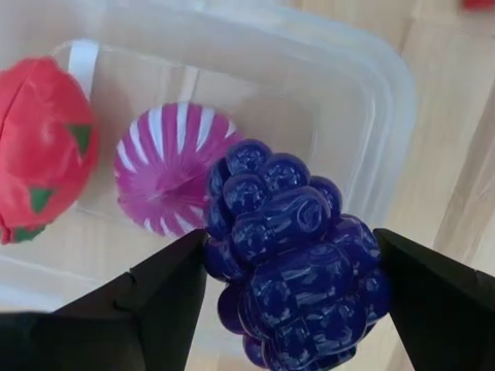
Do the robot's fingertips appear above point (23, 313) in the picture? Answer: yes
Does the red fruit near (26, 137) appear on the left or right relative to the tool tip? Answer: left
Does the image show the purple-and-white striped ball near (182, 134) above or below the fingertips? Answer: above
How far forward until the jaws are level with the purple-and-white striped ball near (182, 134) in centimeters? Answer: 2.3
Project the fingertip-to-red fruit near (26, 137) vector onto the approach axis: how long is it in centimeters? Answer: 2.2
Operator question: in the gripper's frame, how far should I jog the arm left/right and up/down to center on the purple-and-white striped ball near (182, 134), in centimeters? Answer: 4.0 left, 3.3 up
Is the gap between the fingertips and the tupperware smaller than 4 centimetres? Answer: no
